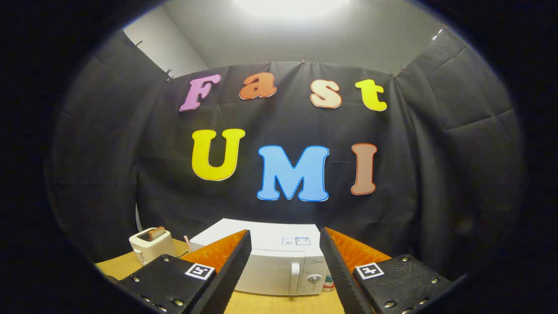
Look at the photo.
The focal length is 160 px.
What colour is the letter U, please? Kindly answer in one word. Yellow
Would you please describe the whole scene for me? A wide-angle view shows a white microwave on a wooden surface, with a small cream-coloured object to its left. Behind it hangs a black cloth decorated with colourful letters spelling "Fast UMI". The two jaws of a gripper, with orange parts and square black-and-white markers, reach in from the bottom.
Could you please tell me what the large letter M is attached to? A black cloth backdrop
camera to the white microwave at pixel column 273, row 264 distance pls Roughly 32.6 cm.
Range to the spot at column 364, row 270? Roughly 5.7 cm.
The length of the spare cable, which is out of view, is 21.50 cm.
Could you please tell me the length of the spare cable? The spare cable is 21.50 cm long.
